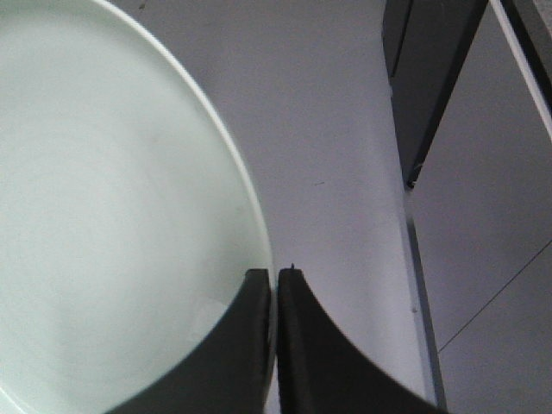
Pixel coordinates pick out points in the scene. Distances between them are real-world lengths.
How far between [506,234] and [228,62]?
1.413m

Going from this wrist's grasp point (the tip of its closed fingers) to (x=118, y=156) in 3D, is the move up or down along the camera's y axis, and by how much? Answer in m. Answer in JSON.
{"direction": "up", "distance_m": 0.042}

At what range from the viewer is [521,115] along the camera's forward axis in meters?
0.656

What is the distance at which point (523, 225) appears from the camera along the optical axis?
0.645 m

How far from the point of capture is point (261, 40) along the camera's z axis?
1.911 m

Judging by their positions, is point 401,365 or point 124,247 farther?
point 401,365

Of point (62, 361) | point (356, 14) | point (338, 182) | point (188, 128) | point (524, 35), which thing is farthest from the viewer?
point (356, 14)

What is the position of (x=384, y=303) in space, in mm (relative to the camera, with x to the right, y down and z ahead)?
(307, 312, 1193)

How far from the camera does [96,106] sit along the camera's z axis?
14.6 centimetres

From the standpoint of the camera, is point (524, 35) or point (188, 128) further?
point (524, 35)

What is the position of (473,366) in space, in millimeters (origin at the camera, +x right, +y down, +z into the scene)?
(382, 336, 823)

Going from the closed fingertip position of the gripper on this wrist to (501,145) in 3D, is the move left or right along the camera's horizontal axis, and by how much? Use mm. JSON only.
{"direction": "right", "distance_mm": 381}

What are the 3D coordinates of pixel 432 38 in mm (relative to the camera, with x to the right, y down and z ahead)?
(428, -415, 1159)

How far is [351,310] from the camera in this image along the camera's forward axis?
118.6cm

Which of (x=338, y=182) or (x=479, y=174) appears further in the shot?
(x=338, y=182)

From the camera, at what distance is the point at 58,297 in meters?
0.163

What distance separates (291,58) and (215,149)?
1.784m

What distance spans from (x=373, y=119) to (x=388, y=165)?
0.223 metres

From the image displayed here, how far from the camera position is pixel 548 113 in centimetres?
59.2

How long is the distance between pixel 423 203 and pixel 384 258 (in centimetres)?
21.5

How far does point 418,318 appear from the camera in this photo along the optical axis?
116.7 cm

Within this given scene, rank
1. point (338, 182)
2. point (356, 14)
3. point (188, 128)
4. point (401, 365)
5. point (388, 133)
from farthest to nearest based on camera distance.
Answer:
point (356, 14) > point (388, 133) > point (338, 182) > point (401, 365) > point (188, 128)

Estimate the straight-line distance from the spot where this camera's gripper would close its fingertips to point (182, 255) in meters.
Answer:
0.043

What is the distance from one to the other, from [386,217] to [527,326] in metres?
0.735

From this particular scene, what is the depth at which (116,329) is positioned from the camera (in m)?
0.158

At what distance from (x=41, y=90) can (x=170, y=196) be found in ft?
0.191

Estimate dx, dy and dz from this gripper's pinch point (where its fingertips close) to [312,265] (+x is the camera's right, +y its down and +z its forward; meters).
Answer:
(0.114, 0.190, 1.149)
